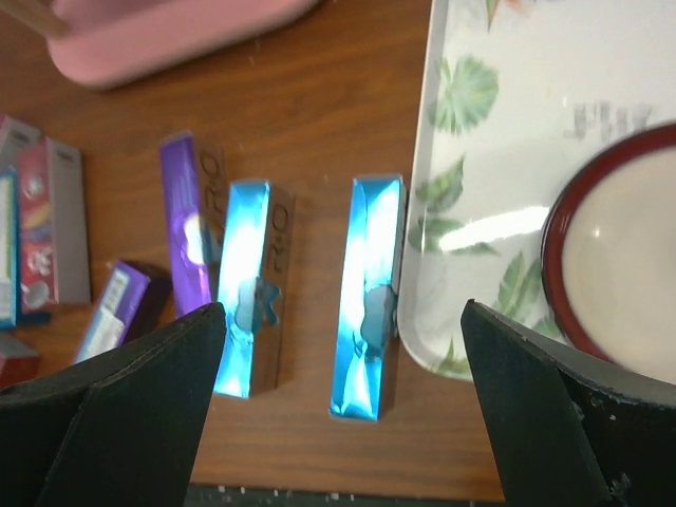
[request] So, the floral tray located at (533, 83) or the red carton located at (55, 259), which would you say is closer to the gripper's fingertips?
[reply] The floral tray.
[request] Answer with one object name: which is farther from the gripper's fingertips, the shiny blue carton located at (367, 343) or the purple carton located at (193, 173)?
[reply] The purple carton.
